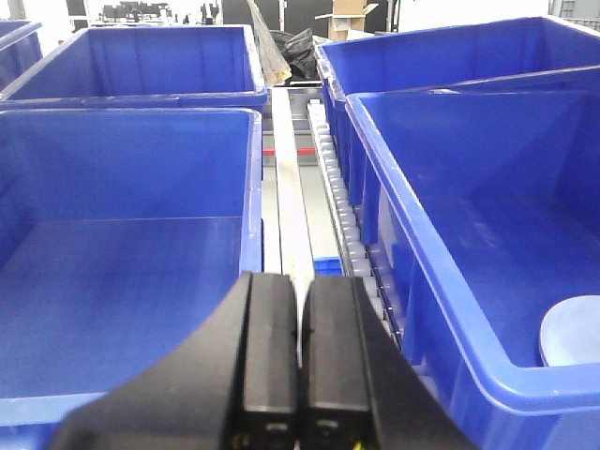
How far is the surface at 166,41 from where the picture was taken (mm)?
Roughly 943 millimeters from the viewpoint.
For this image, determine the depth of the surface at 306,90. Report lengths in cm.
It's 109.5 centimeters away.
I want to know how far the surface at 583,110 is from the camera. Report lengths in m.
Maybe 0.631 meters.
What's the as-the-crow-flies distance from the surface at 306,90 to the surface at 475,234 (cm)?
60.0 centimeters or so.
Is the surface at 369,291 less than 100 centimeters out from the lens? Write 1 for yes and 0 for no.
1
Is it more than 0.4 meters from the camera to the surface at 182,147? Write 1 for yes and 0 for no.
1
